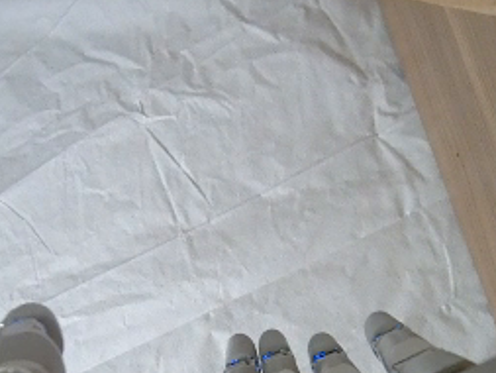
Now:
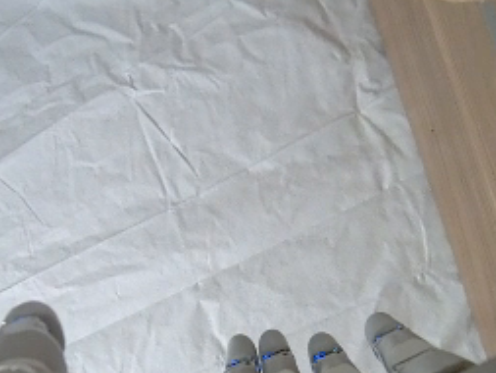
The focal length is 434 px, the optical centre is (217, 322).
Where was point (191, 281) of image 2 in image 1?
[201, 311]
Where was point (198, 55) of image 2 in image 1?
[210, 81]
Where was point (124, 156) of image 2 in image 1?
[134, 182]
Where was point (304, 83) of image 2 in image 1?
[319, 107]
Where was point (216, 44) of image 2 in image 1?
[228, 69]
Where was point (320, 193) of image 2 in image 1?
[337, 220]
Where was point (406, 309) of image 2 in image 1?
[431, 342]
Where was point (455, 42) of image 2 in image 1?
[485, 62]
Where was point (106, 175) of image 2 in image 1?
[115, 202]
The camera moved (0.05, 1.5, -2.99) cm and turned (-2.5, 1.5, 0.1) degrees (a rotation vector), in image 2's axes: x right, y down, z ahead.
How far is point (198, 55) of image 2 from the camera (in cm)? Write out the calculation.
Match in image 1: (210, 81)
Lens distortion: small, but non-square pixels can throw off triangulation
Estimated depth ≈ 65.4 cm
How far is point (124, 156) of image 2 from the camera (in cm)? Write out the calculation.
Match in image 1: (134, 182)
Lens distortion: small, but non-square pixels can throw off triangulation
Estimated depth ≈ 69.2 cm
